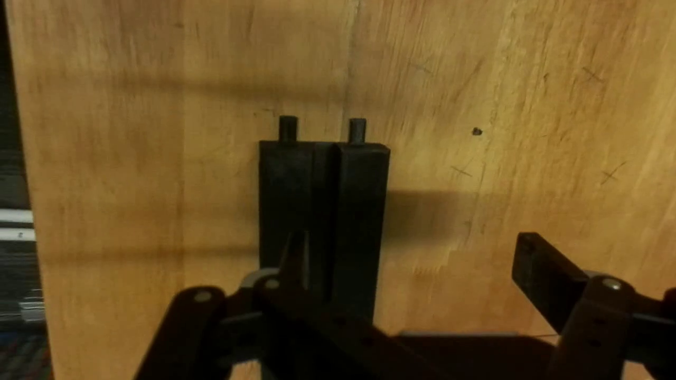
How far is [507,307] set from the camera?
264mm

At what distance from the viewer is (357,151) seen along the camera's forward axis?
187mm

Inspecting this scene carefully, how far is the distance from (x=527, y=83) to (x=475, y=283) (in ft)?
0.415

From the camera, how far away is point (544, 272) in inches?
5.44

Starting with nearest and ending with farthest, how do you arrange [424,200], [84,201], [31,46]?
1. [31,46]
2. [84,201]
3. [424,200]

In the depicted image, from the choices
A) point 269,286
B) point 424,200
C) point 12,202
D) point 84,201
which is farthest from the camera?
point 12,202

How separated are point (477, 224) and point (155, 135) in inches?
7.26

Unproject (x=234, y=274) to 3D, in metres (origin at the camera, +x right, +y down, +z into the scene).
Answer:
(-0.058, 0.045, 0.213)

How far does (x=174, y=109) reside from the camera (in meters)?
0.179

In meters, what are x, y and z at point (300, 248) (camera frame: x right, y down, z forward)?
(-0.014, 0.020, 0.139)

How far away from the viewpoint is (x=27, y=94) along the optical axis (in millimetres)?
166

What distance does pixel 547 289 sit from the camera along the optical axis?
13.6 centimetres

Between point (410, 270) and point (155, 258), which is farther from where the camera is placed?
point (410, 270)

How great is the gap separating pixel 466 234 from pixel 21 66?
23.7 centimetres

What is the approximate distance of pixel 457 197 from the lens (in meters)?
0.227

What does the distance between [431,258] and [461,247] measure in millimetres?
20

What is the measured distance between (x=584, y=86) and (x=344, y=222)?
159 millimetres

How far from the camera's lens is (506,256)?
0.249m

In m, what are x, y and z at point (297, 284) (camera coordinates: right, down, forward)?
(-0.013, 0.028, 0.116)

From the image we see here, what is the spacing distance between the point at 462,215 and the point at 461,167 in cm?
3.1

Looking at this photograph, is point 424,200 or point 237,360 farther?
point 424,200

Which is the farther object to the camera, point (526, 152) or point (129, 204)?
point (526, 152)

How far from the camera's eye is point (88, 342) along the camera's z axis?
0.209 metres
